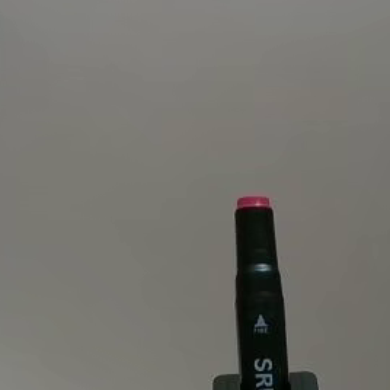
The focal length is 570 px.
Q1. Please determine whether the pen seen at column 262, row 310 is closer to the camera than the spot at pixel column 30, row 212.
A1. Yes.

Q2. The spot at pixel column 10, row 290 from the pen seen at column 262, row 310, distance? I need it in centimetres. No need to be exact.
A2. Around 48 cm.

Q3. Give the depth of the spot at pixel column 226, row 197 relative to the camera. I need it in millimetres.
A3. Around 485 mm.

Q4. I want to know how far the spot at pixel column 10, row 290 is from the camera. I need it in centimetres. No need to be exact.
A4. Around 59 cm.

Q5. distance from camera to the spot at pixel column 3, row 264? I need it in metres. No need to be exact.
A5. Around 0.58 m.

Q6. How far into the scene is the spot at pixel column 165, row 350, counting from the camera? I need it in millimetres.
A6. Around 542 mm.

